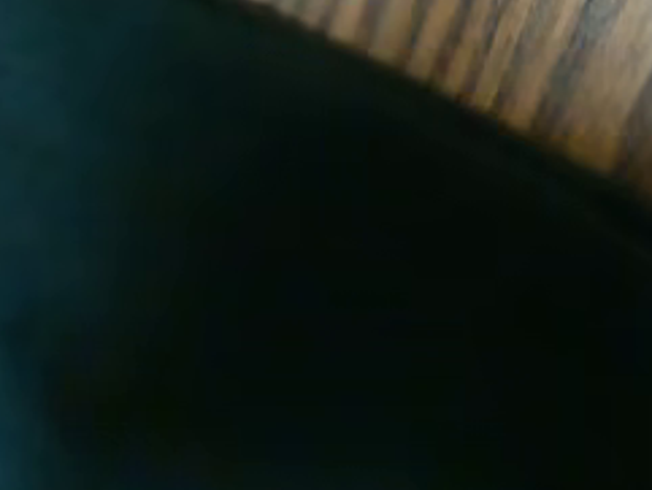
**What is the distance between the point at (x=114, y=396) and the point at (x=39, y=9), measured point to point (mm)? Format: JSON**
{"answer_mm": 37}

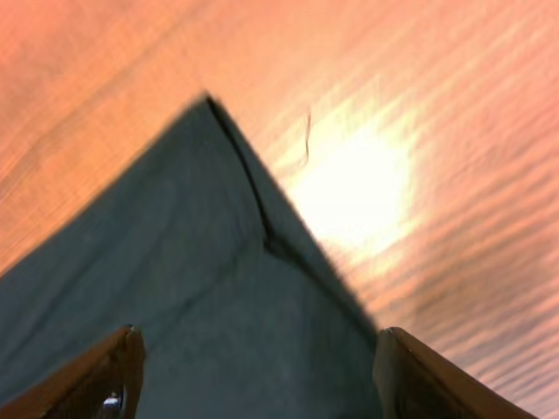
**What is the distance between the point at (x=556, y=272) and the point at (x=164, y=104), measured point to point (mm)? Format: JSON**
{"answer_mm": 254}

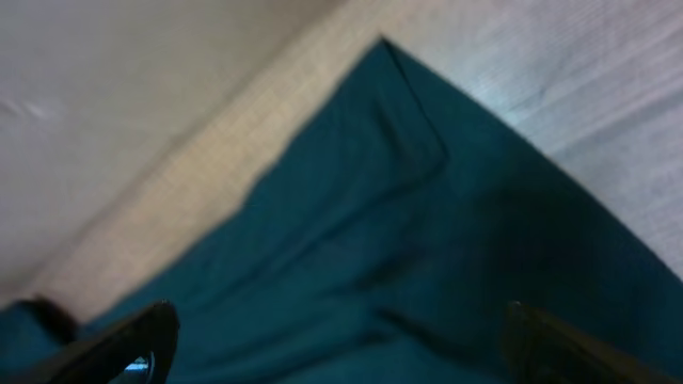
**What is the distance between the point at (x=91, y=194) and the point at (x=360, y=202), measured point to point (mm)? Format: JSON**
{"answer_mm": 259}

